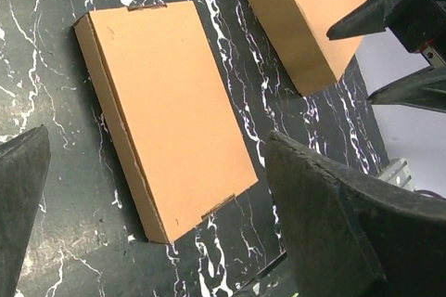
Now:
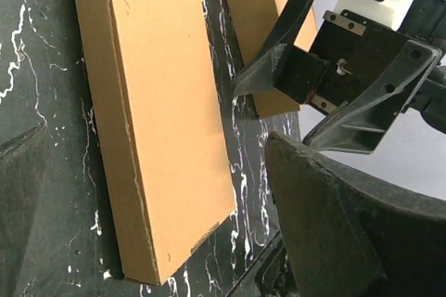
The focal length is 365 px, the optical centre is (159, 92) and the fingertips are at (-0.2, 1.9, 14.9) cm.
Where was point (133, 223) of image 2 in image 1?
[142, 196]
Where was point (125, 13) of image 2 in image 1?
[110, 38]
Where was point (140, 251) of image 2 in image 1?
[151, 218]
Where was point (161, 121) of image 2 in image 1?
[157, 115]
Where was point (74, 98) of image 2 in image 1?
[85, 108]
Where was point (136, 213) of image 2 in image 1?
[141, 189]
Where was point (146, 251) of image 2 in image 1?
[153, 217]
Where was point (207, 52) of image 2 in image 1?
[206, 50]
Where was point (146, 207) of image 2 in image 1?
[148, 183]
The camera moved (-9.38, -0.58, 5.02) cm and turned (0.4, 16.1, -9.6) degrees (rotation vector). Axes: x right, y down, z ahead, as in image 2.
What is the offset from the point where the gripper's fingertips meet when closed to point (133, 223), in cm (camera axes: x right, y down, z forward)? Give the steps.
In image 1: (142, 196)
Lens distortion: small
Without the rotation = (142, 196) rotated by (-0.4, -16.1, 9.6) degrees = (16, 192)
Shift in x = 16 - 133 = -117 px
Pixels from centre = 16 - 159 = -143 px
Depth = (focal length * move right - pixels from centre * move ahead) / shift = (365 * (-9.38) - (-143) * 5.02) / (-117) = (-3423.7 - (-717.86)) / (-117) = -2705.84 / (-117) = 23.1 cm
Right of the camera = (x - centre x) * depth / focal length = (133 - 159) * 23.1 / 365 = -1.6 cm
Down from the camera = (y - centre y) * depth / focal length = (223 - 92) * 23.1 / 365 = 8.3 cm
From the fingertips = (right, down, depth) - fingertips = (-1.6, 8.3, 23.1) - (-0.2, 1.9, 14.9) = (-1.4, 6.4, 8.2) cm
Would the fingertips close on that exact spot? no
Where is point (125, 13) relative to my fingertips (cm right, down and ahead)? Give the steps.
In image 1: (110, 38)
Lens distortion: small
Without the rotation = (110, 38) rotated by (-0.4, -16.1, 9.6) degrees = (10, 19)
Shift in x = 10 - 125 = -115 px
Pixels from centre = 10 - 159 = -149 px
Depth = (focal length * move right - pixels from centre * move ahead) / shift = (365 * (-9.38) - (-149) * 5.02) / (-115) = (-3423.7 - (-747.98)) / (-115) = -2675.72 / (-115) = 23.3 cm
Right of the camera = (x - centre x) * depth / focal length = (125 - 159) * 23.3 / 365 = -2.2 cm
Down from the camera = (y - centre y) * depth / focal length = (13 - 92) * 23.3 / 365 = -5.0 cm
From the fingertips = (right, down, depth) - fingertips = (-2.2, -5.0, 23.3) - (-0.2, 1.9, 14.9) = (-2.0, -6.9, 8.4) cm
Would the fingertips close on that exact spot? no
